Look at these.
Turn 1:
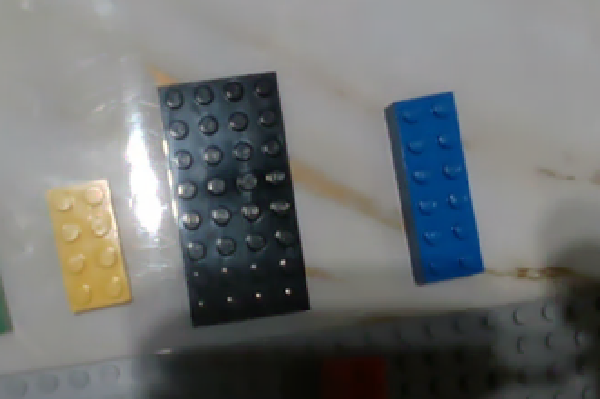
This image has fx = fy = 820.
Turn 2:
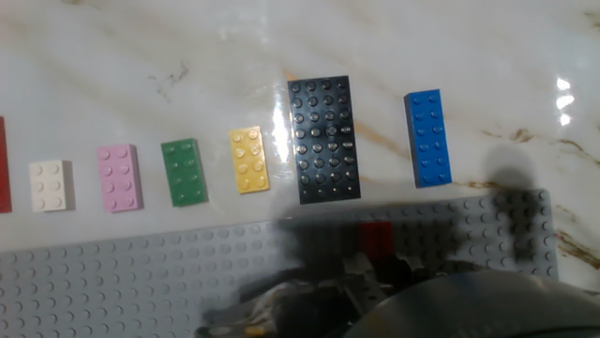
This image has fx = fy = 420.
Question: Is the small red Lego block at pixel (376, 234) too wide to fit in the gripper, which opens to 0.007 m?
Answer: Yes

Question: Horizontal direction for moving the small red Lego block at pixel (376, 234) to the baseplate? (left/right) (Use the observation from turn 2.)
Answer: Left

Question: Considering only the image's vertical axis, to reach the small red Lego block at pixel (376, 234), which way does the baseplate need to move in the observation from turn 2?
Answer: Up

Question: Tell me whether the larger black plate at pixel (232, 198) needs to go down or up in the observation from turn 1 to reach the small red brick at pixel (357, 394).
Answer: Down

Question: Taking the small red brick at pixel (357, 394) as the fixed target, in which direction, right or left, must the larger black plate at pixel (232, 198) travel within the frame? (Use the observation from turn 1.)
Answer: Right

